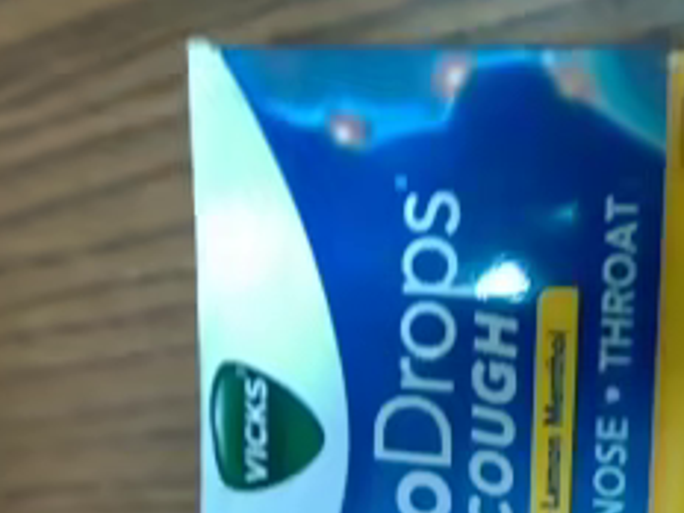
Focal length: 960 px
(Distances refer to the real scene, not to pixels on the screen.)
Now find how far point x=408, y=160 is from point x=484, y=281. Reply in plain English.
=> The vector from point x=484, y=281 to point x=408, y=160 has a length of 20 mm.
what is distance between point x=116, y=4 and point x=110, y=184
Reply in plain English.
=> The distance of point x=116, y=4 from point x=110, y=184 is about 33 mm.
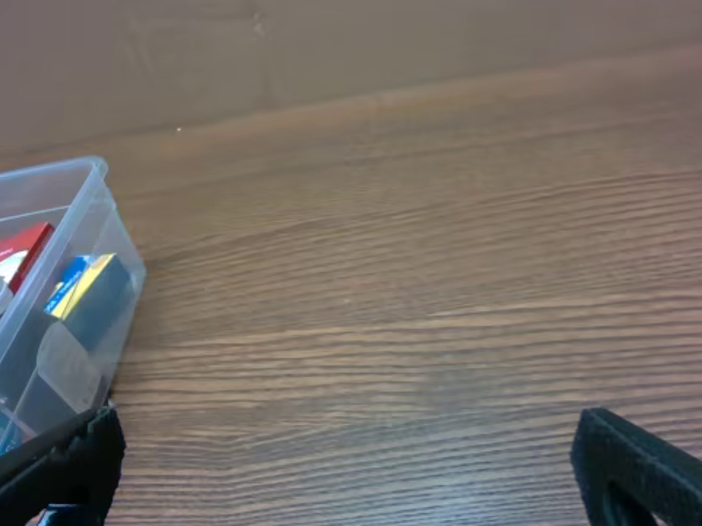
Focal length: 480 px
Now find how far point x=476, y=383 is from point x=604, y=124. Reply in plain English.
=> The vector from point x=604, y=124 to point x=476, y=383 has a length of 315 mm.
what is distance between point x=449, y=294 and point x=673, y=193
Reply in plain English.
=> The distance of point x=449, y=294 from point x=673, y=193 is about 196 mm.
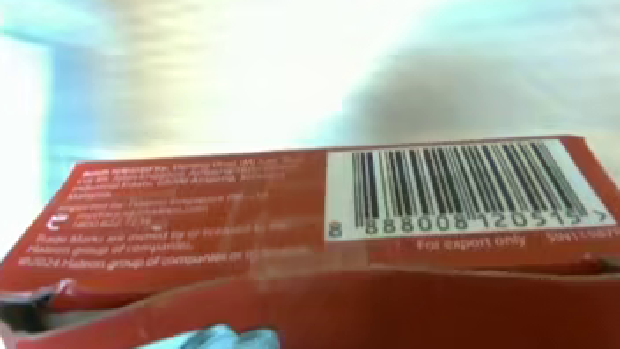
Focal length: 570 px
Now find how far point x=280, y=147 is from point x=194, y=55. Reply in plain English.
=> The vector from point x=194, y=55 to point x=280, y=147 has a length of 55 mm.
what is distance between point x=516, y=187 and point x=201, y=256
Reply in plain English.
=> The distance of point x=516, y=187 from point x=201, y=256 is about 38 mm.
